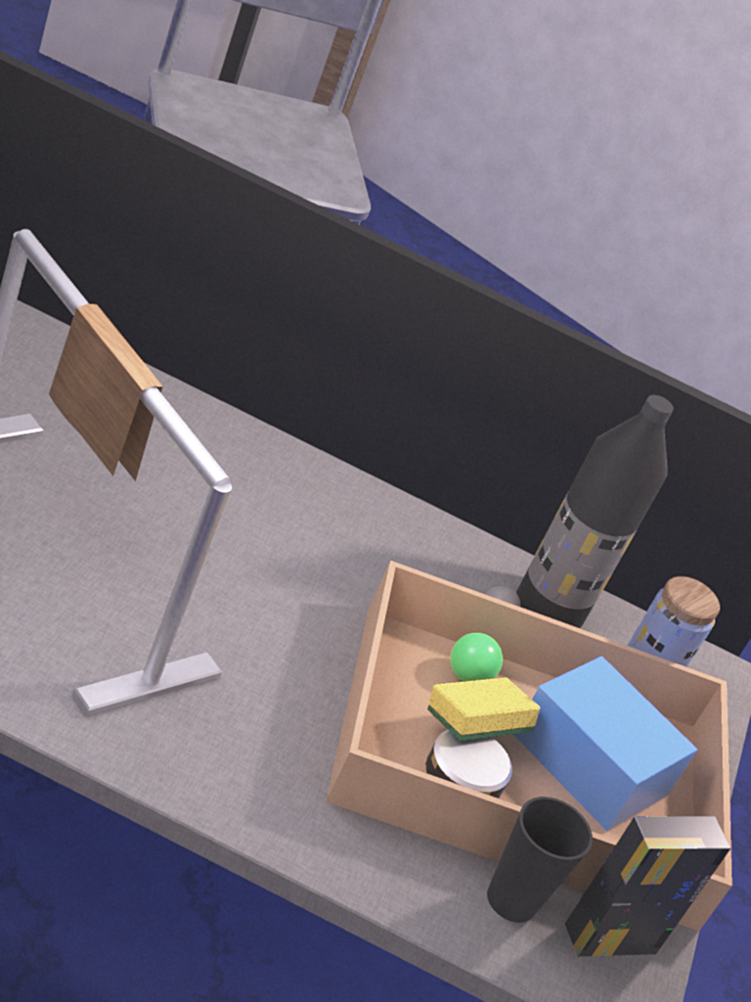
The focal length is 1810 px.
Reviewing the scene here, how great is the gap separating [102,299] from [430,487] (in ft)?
1.691

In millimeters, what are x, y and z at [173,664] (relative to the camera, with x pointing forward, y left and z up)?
(1841, 205, -167)

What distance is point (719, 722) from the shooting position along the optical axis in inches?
77.52

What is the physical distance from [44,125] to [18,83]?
6.2 cm

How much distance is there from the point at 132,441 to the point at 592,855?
0.609m

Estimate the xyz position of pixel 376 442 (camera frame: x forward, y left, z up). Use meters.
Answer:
(2.448, -0.002, 0.079)

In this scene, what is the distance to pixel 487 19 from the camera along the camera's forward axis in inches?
171.40

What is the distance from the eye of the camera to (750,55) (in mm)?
4015

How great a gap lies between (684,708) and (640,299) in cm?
248.3

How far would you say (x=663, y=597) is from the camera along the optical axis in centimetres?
199.4

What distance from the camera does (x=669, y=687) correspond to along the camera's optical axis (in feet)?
6.640

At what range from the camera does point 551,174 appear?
4.411m

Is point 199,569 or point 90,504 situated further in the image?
point 90,504

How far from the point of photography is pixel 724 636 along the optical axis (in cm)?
243.5

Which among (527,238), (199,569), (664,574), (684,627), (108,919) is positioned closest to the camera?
(199,569)

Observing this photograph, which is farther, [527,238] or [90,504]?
[527,238]

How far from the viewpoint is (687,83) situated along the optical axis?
4124mm

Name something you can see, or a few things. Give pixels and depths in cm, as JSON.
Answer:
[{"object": "bottle", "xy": [598, 517], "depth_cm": 199.9}, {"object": "box", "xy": [646, 885], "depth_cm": 168.4}]
